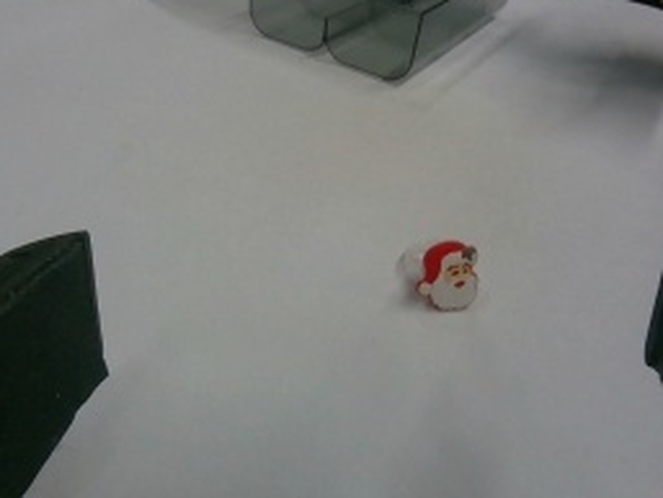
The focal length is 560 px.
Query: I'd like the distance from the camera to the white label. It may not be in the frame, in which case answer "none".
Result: none
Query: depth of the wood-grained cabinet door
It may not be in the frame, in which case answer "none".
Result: none
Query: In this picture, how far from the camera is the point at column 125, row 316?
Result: Depth: 18.7 cm.
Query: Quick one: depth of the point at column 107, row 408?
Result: 16.1 cm, roughly.
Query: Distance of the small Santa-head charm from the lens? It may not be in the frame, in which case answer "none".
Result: Estimated at 19.8 cm.
